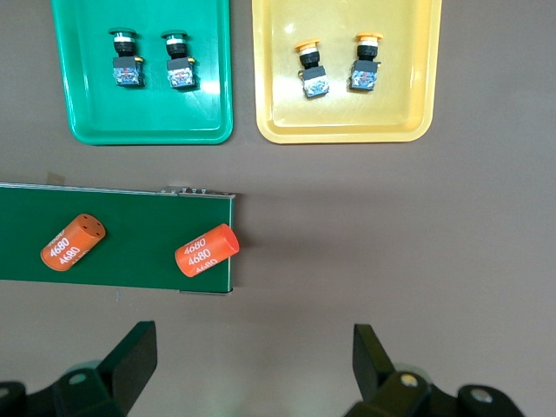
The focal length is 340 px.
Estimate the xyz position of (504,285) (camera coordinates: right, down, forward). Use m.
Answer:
(0.396, 0.133, 0.588)

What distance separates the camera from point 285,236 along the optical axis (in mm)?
573

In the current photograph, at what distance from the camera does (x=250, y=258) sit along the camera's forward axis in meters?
0.58

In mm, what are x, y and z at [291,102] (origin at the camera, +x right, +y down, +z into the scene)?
(18, -168, 526)

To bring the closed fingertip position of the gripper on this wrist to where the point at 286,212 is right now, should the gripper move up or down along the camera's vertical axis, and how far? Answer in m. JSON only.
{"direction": "up", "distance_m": 0.056}

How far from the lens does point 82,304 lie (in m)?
0.60

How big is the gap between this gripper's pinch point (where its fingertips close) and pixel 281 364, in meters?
0.52

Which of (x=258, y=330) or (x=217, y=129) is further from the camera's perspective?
(x=258, y=330)

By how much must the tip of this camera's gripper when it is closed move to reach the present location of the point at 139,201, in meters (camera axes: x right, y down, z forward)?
(-0.195, -0.073, 0.327)

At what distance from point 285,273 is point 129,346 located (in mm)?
470

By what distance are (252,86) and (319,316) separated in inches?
16.10

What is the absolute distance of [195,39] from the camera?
1.663 ft

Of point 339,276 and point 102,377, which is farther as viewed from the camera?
point 339,276

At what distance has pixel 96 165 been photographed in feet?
1.81

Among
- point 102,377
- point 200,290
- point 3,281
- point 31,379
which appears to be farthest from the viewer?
point 31,379

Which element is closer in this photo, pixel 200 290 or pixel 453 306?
pixel 200 290

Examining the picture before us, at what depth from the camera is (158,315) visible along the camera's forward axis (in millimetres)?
608

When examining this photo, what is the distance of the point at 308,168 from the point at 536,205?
1.266 feet

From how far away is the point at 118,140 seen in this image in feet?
1.72

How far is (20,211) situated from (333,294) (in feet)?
1.68

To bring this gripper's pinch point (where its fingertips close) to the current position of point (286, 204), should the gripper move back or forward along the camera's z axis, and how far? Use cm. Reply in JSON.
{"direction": "forward", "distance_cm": 39.7}

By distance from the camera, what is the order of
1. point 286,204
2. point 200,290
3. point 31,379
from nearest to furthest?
point 200,290 → point 286,204 → point 31,379

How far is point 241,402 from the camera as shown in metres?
0.65

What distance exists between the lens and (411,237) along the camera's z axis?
570mm

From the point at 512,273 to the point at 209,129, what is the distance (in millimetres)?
573

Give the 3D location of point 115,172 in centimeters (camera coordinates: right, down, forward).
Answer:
(-27.3, -6.2, 55.3)

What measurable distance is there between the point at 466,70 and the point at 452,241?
0.28m
